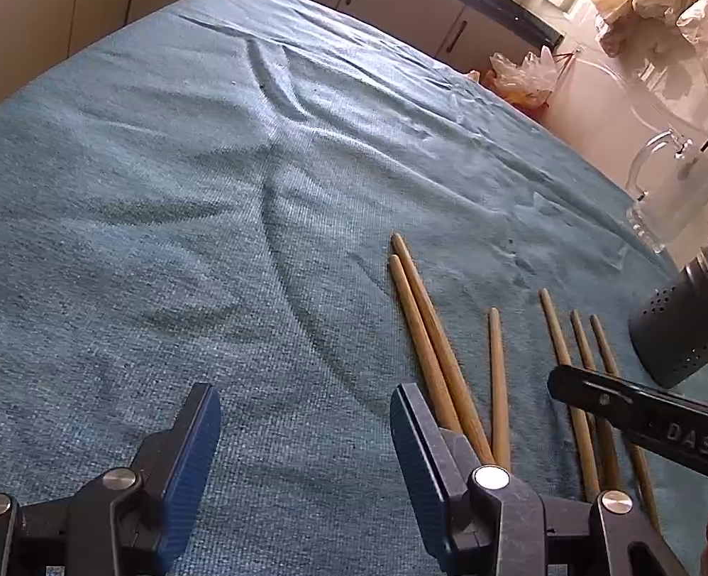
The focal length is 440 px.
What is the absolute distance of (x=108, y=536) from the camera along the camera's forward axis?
0.188 feet

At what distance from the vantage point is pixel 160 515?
68mm

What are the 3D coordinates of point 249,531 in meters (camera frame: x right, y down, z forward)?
(-0.028, 0.068, 0.106)

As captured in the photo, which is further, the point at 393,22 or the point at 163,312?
the point at 393,22

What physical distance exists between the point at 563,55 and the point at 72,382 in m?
1.497

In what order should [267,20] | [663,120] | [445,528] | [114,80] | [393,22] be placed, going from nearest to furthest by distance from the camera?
[445,528], [114,80], [267,20], [663,120], [393,22]

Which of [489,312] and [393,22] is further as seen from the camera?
[393,22]

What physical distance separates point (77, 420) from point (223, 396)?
46 millimetres

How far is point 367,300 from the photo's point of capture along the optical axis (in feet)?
0.595

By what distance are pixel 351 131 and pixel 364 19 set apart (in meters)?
1.228

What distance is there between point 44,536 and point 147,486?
2.5cm

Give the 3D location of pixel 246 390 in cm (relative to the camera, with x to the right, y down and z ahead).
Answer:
(-3.4, 3.3, 13.3)

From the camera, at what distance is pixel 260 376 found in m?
0.139

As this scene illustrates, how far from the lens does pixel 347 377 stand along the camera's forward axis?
0.513ft

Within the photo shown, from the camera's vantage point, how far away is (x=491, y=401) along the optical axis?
182mm

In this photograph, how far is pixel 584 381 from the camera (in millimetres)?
186

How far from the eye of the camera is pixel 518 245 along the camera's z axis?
0.925 ft
